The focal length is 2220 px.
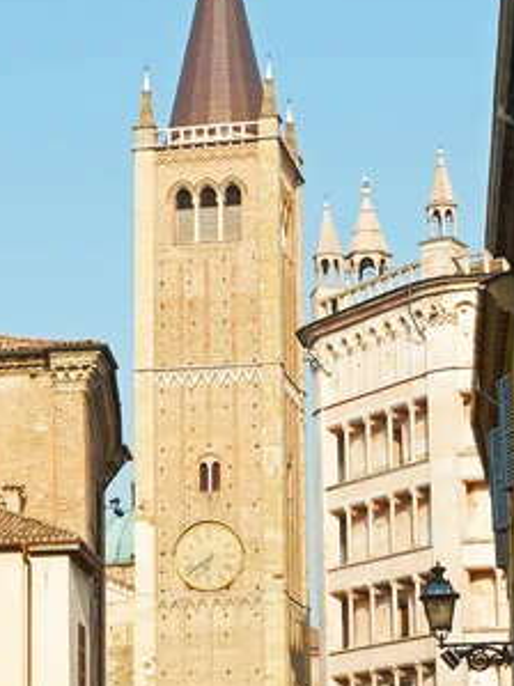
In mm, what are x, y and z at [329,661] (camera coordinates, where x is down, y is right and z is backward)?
(9708, 2209, -67264)

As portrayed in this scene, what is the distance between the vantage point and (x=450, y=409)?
64349 mm

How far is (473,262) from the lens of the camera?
66.1 m

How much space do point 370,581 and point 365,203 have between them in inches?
522

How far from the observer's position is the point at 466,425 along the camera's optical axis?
2531 inches

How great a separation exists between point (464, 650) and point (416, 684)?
46861 millimetres

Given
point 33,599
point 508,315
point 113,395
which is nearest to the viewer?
point 508,315

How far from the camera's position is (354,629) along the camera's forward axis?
6716cm

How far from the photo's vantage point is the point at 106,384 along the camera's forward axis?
2178 inches

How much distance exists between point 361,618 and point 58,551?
22324 mm

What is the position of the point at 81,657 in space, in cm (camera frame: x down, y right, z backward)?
(696, -388, -4872)

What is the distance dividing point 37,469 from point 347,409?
675 inches

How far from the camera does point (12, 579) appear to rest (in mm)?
46072

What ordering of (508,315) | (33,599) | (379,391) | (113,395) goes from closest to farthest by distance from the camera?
(508,315) < (33,599) < (113,395) < (379,391)

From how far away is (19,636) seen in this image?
45833mm

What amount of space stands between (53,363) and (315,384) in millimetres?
18213

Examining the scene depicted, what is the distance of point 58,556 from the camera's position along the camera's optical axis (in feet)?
153

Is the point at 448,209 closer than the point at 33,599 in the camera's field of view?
No

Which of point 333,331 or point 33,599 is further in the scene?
point 333,331

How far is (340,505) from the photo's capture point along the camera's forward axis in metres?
68.5

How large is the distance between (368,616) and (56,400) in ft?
55.9

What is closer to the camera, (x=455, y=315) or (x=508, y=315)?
(x=508, y=315)

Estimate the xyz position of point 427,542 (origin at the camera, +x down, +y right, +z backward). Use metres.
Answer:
(5.78, 4.95, -64.26)
